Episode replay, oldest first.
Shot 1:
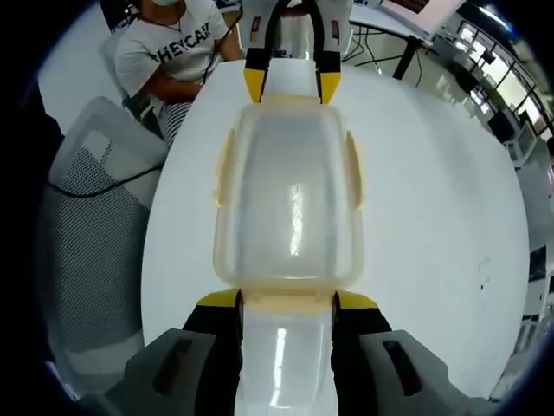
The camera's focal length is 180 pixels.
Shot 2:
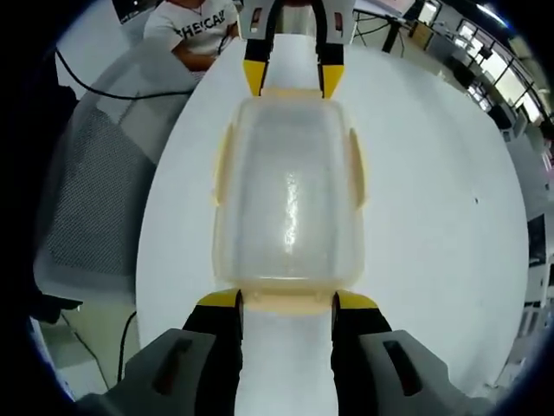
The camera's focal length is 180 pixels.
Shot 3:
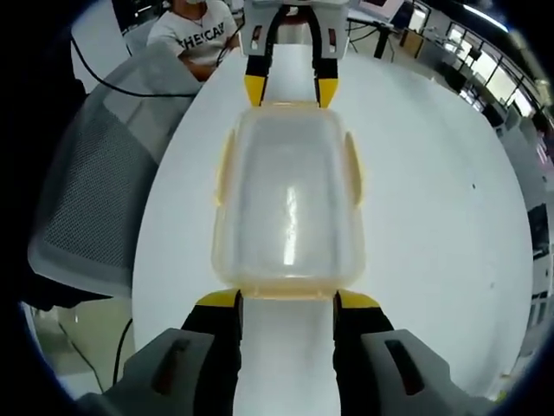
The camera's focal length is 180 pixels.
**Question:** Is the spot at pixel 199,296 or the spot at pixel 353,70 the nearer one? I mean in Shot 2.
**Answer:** the spot at pixel 199,296

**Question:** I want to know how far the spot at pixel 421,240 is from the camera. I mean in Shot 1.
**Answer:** 20.2 cm

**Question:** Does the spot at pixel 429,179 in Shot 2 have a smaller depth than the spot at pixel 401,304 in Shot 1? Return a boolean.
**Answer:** false

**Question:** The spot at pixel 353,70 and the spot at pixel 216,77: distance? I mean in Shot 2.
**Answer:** 29.6 cm

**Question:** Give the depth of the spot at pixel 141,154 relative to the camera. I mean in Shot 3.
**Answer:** 22.8 cm

